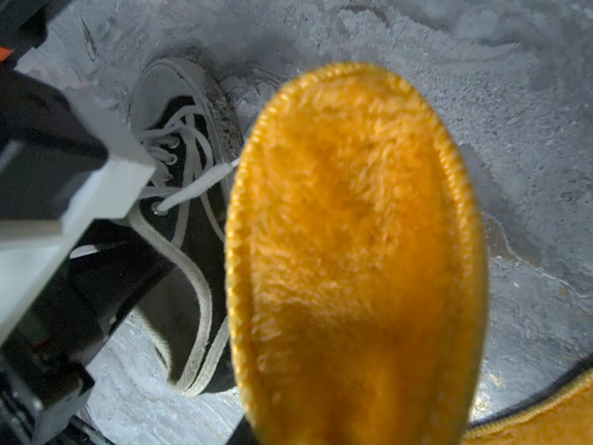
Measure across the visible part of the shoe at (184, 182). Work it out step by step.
Actual span: about 22.3 cm
Opposite edges: (181, 393), (186, 60)
Span in the image = sqrt((186 - 181)^2 + (393 - 60)^2) = 333 px
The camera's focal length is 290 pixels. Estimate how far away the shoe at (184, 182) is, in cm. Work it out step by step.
Depth = focal length * actual span / span in the image = 290 * 22.3 / 333 = 19.4 cm
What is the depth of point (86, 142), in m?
0.092
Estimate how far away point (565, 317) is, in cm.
16.4
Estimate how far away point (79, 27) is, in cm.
31.8
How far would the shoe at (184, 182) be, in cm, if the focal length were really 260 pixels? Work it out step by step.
Depth = focal length * actual span / span in the image = 260 * 22.3 / 333 = 17.4 cm
